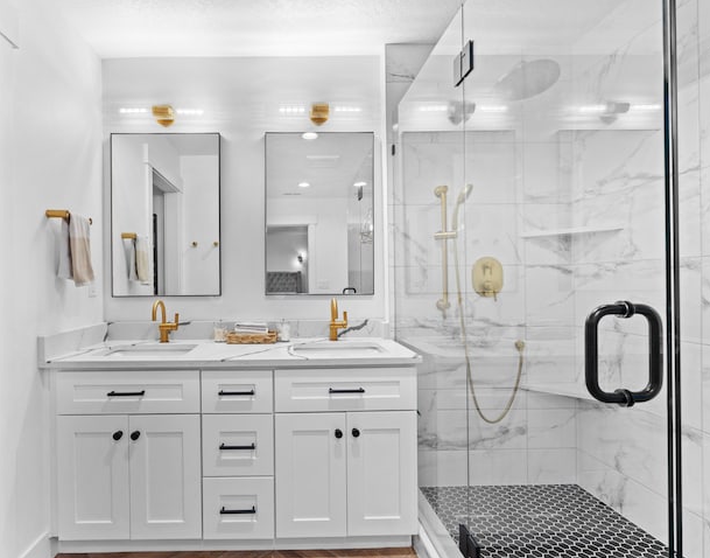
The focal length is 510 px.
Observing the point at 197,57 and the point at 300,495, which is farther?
the point at 197,57

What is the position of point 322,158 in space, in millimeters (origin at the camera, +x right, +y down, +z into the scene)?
(-184, -681, 2890)

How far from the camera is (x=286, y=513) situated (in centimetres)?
220

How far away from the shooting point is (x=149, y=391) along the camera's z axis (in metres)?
2.21

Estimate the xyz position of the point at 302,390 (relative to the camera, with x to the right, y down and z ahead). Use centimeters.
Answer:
(-23, 49, 223)

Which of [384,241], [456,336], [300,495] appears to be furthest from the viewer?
[384,241]

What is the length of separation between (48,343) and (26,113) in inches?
37.7

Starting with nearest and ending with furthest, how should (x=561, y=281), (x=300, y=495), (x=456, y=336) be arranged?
(x=561, y=281) < (x=456, y=336) < (x=300, y=495)

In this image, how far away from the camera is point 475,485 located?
1.62m

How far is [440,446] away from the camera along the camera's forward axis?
2.02 meters

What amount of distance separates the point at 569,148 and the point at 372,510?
68.9 inches

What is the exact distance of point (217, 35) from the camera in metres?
2.70

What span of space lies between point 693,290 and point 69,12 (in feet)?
9.29

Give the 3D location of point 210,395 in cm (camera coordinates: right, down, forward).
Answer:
(-62, 50, 220)

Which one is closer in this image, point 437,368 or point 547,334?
point 547,334

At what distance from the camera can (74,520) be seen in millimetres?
2165

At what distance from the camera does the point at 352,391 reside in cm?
224

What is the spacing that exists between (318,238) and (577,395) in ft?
6.45

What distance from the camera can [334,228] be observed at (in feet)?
9.42

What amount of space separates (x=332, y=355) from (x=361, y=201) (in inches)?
36.3

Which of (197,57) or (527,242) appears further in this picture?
(197,57)

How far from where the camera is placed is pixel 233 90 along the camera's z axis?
2918 mm

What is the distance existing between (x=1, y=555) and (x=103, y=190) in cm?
183
